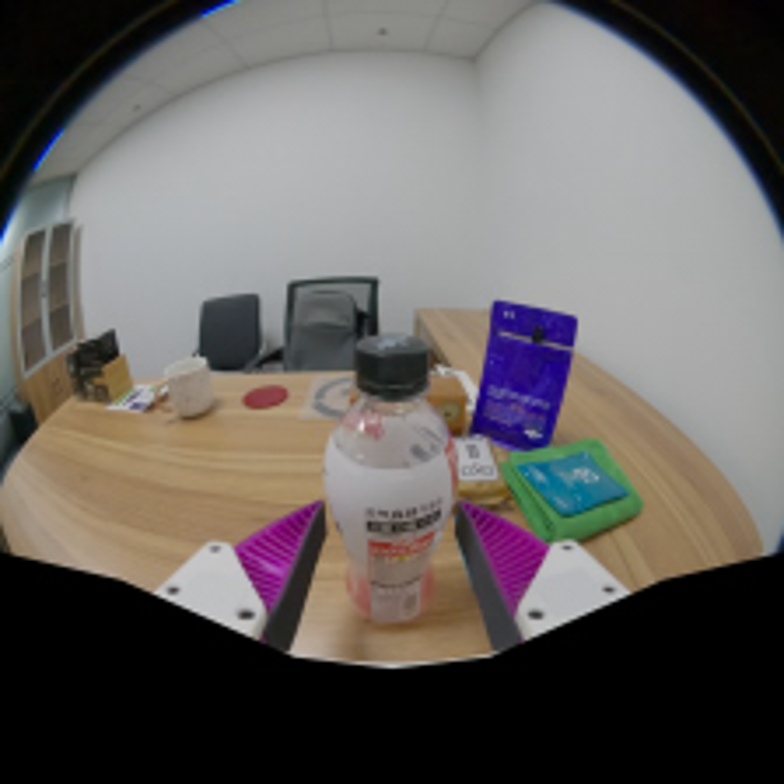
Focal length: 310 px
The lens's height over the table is 245 mm.
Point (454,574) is 0 mm above the table.
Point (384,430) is 179 mm above the table.
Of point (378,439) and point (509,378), point (378,439) is higher.
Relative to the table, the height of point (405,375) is 200 mm.
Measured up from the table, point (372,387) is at 195 mm.
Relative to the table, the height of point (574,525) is 29 mm.
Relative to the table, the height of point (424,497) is 151 mm.
